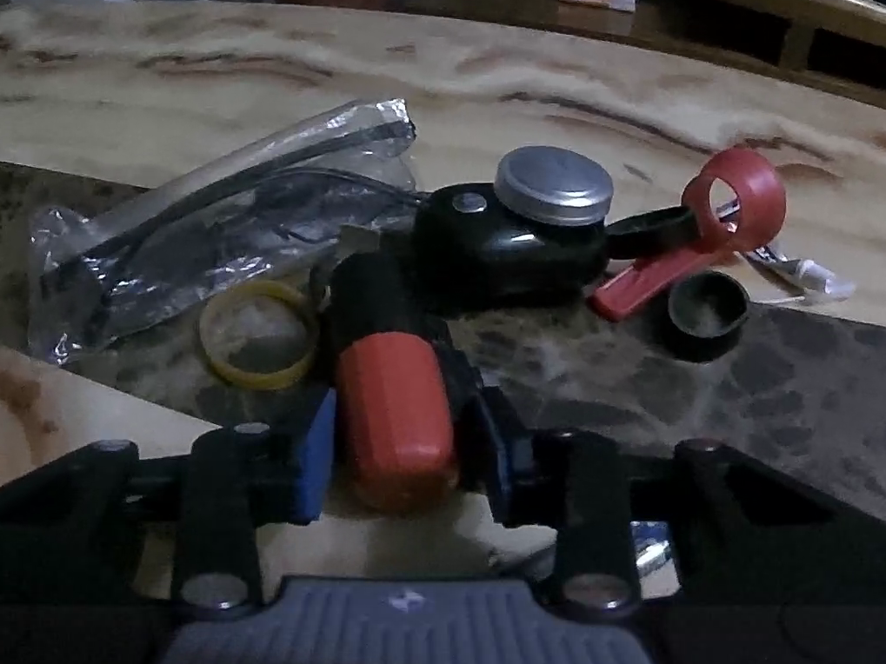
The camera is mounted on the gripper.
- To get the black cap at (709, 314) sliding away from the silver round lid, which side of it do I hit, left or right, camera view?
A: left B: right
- A
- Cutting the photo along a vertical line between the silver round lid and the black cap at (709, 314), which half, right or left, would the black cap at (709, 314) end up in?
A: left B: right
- B
